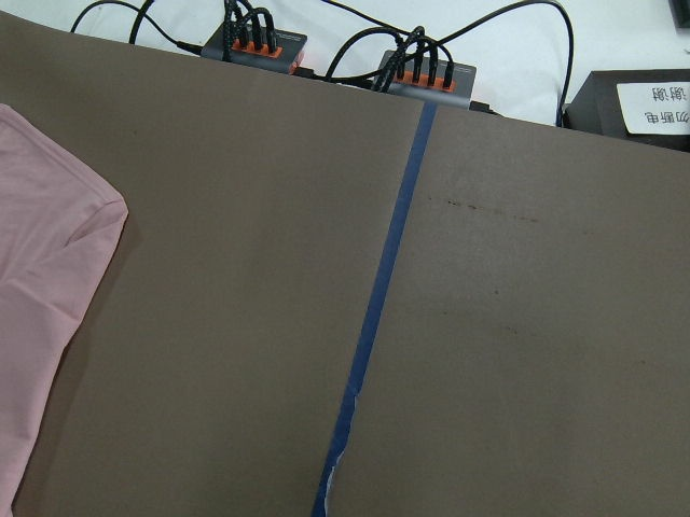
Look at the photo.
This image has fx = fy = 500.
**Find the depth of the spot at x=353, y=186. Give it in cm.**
36 cm

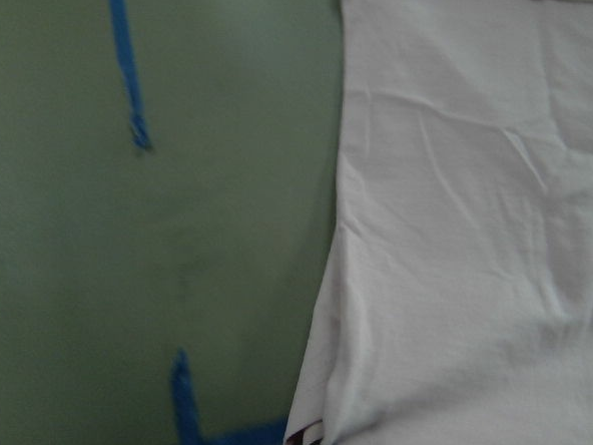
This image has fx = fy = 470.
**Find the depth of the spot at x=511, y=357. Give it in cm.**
21 cm

